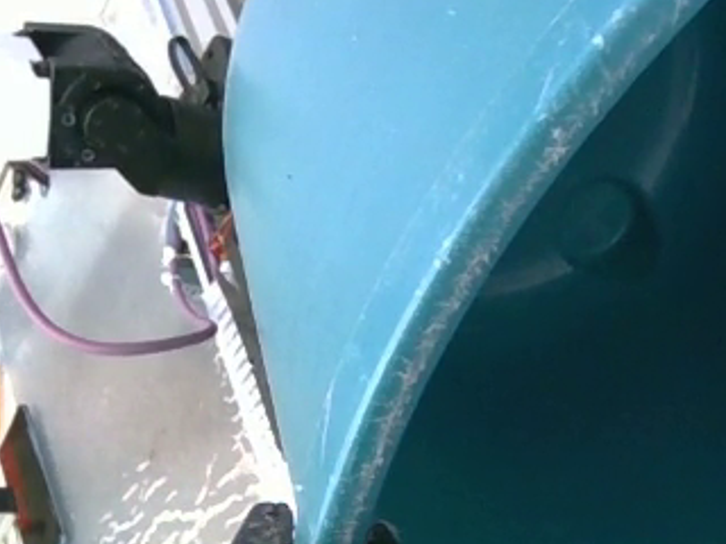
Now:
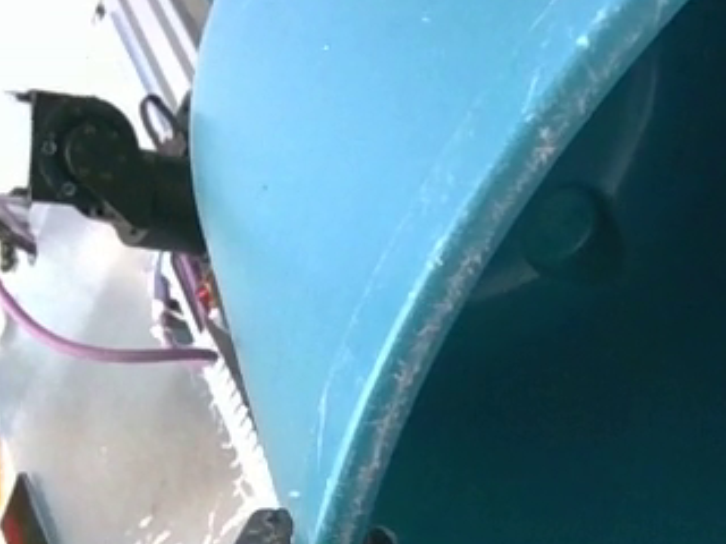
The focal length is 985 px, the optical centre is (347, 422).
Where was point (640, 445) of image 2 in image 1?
[638, 471]
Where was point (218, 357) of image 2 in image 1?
[226, 312]
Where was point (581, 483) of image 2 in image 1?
[577, 506]
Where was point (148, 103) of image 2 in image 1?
[174, 45]
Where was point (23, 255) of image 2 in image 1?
[36, 185]
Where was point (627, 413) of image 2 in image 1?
[627, 438]
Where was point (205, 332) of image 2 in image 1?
[214, 284]
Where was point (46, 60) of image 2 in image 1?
out of view
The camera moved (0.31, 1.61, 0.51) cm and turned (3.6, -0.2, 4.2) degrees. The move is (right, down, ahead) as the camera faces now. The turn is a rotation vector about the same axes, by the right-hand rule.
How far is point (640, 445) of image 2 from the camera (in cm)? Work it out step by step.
Same point in image 1: (638, 471)
Lens distortion: small
With the camera's turn undone = (638, 471) rotated by (-3.6, 0.2, -4.2) degrees = (648, 512)
Shift in y = 512 - 445 = 67 px
Pixels from centre = 512 - 422 = 90 px
Depth = (focal length * move down - pixels from centre * move ahead) / shift = (985 * 1.61 - 90 * 0.51) / 67 = (1585.85 - 45.9) / 67 = 1539.95 / 67 = 23.0 cm
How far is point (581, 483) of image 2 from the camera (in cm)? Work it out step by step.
Same point in image 1: (577, 506)
Lens distortion: small
With the camera's turn undone = (577, 506) rotated by (-3.6, 0.2, -4.2) degrees = (590, 551)
Shift in y = 551 - 483 = 68 px
Pixels from centre = 551 - 422 = 129 px
Depth = (focal length * move down - pixels from centre * move ahead) / shift = (985 * 1.61 - 129 * 0.51) / 68 = (1585.85 - 65.79) / 68 = 1520.06 / 68 = 22.4 cm
